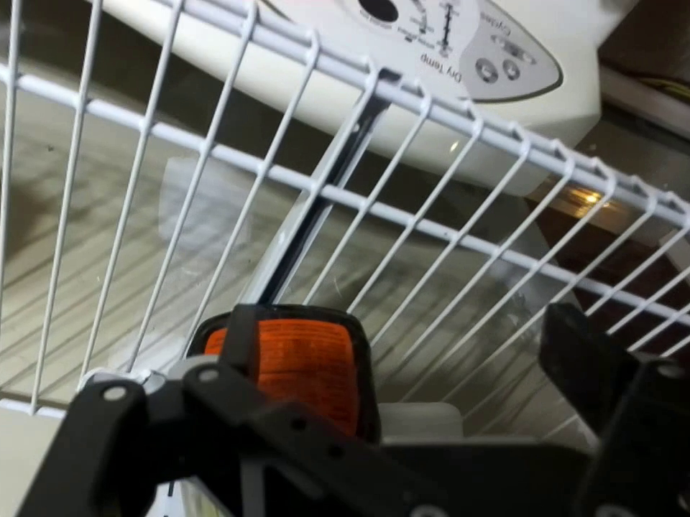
Query: Along the viewing direction, how far away is the bottle @ [306, 365]? [meters] No need to be exact.
Result: 0.25 meters
Query: Estimate depth: point [680, 26]. [meters] No need to be exact.
Result: 1.47 meters
Query: Which one is deeper in the image, point [386, 469] or point [237, 250]?
Result: point [237, 250]
